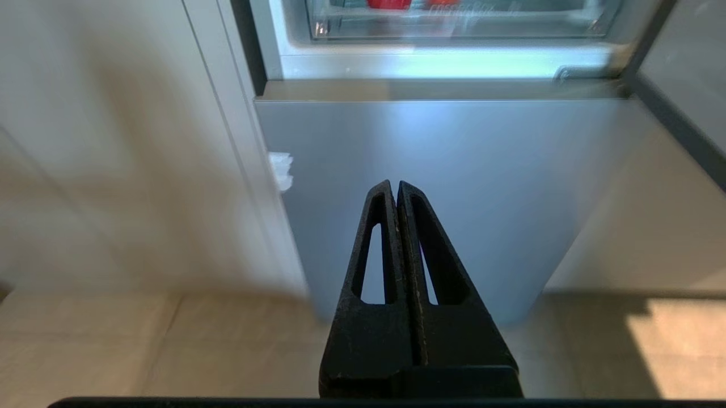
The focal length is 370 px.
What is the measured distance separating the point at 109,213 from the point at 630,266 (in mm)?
1313

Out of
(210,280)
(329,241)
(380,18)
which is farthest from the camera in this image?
(210,280)

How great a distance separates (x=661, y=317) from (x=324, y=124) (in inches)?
46.23

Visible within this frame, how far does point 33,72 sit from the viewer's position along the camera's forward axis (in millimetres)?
618

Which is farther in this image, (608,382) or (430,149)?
(608,382)

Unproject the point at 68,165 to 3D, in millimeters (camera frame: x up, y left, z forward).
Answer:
(72, 617, 771)

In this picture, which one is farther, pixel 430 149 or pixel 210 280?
pixel 210 280

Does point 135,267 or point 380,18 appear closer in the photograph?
point 380,18

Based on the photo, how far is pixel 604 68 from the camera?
1.864 feet

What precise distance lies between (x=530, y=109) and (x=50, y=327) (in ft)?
4.659

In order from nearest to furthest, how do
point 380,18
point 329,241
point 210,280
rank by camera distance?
point 380,18 < point 329,241 < point 210,280

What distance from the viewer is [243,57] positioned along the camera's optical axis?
1.946 feet

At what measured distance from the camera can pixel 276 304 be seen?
1161 millimetres

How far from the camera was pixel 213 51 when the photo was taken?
585 mm

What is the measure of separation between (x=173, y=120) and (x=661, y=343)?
53.47 inches

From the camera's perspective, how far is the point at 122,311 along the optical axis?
45.33 inches

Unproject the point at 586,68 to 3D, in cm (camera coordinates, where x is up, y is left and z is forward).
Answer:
(20.2, -33.9, 57.0)

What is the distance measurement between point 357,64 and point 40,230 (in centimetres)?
93.8

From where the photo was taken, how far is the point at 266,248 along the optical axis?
0.964m

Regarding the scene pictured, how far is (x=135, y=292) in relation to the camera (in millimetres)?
1165

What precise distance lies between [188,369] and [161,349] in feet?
0.362

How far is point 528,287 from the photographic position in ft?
2.982

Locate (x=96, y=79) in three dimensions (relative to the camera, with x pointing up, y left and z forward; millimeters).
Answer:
(203, 450, 623)
